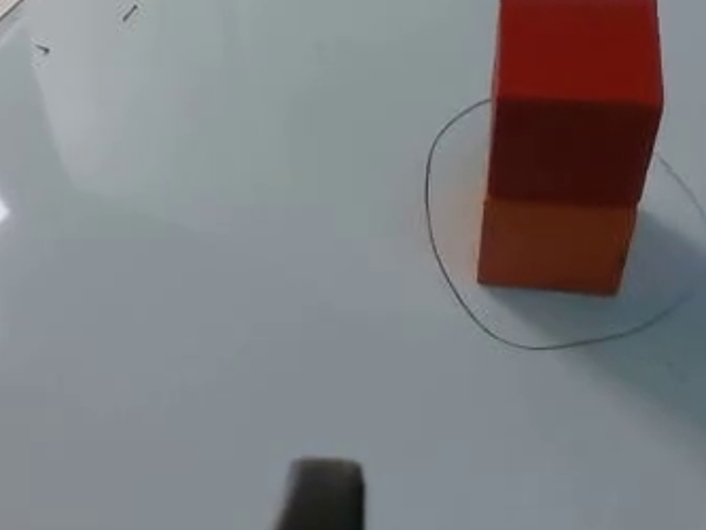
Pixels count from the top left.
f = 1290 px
- Which is further off, the surface at (253, 452) or the surface at (255, 200)?
[A] the surface at (253, 452)
[B] the surface at (255, 200)
- B
- Which is further off, the surface at (249, 62) or the surface at (427, 461)?
[A] the surface at (427, 461)
[B] the surface at (249, 62)
- B
- Which is further off, the surface at (58, 420) or the surface at (87, 13)?
[A] the surface at (87, 13)
[B] the surface at (58, 420)
- A
- Work out how far the surface at (210, 452) is from the camera's viewpoint.
[A] 20.8 centimetres
[B] 63.2 centimetres
[C] 43.6 centimetres
[D] 30.1 centimetres
- C
- Calculate the distance from the surface at (255, 200) to the surface at (210, 452).
[A] 11.2 centimetres
[B] 16.2 centimetres
- A
